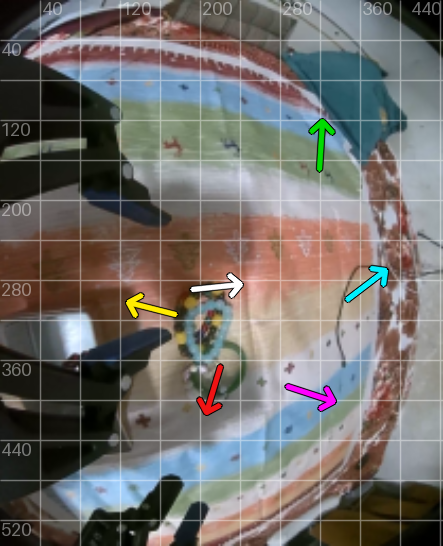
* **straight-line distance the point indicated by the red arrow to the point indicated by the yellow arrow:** 0.173 m
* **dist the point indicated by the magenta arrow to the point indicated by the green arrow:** 0.665 m
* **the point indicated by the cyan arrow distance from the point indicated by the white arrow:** 0.516 m
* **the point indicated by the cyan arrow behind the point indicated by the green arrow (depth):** 0.121 m
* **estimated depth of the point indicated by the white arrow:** 0.261 m
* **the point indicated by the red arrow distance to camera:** 0.236 m
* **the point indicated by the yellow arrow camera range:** 0.200 m
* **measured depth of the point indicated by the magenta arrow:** 0.369 m
